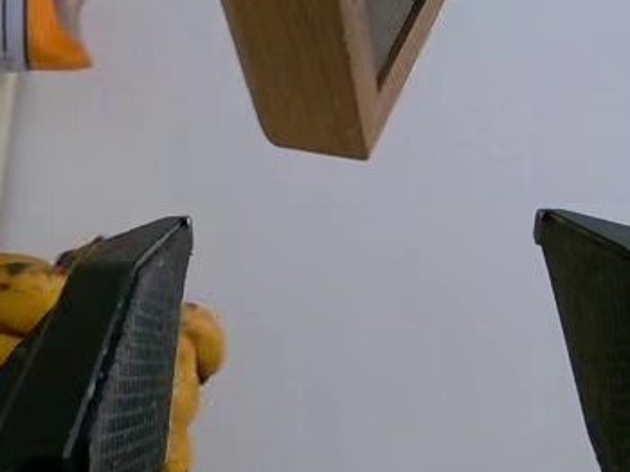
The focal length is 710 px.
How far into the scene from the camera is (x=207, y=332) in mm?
503

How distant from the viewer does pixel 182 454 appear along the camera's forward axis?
17.79 inches

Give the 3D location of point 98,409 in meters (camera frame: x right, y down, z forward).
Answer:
(-0.019, 0.015, 0.063)

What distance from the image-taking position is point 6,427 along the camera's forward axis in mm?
62

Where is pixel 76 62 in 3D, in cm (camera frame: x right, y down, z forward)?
(-19.0, -13.8, 54.9)

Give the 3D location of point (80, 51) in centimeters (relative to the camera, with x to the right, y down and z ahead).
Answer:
(-18.7, -14.7, 55.0)

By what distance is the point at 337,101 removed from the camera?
0.134 meters

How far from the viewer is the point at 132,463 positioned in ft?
0.240

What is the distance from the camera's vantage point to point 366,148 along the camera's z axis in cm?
14.1

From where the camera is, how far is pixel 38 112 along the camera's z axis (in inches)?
24.83

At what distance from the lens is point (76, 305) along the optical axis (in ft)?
0.240

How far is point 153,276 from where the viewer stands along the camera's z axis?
82 millimetres
